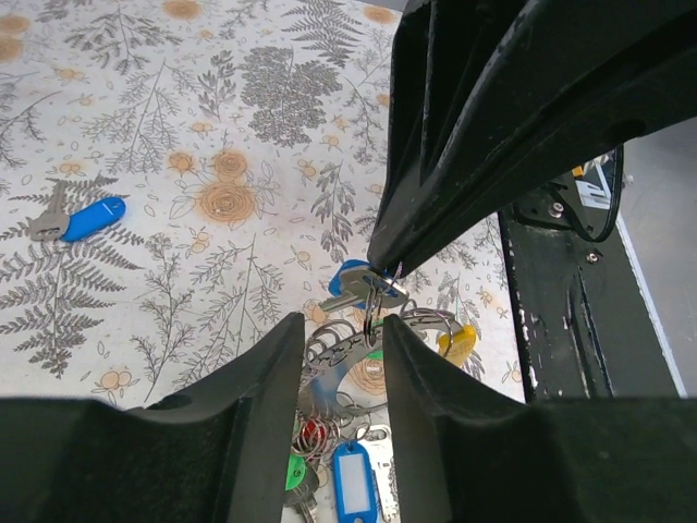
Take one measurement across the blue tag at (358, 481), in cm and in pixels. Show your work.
True span ≈ 2.5 cm
Opposite edges: (333, 484), (375, 480)
Span in pixels = √((375 − 333)² + (484 − 480)²) = 42 px
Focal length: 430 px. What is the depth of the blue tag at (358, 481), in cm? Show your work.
Distance = focal length × true span / span in pixels = 430 × 2.5 / 42 = 25.6 cm
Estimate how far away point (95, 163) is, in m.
0.33
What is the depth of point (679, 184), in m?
0.47
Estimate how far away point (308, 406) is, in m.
0.25
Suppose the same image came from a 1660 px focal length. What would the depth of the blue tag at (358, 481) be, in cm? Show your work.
Distance = focal length × true span / span in pixels = 1660 × 2.5 / 42 = 98.8 cm
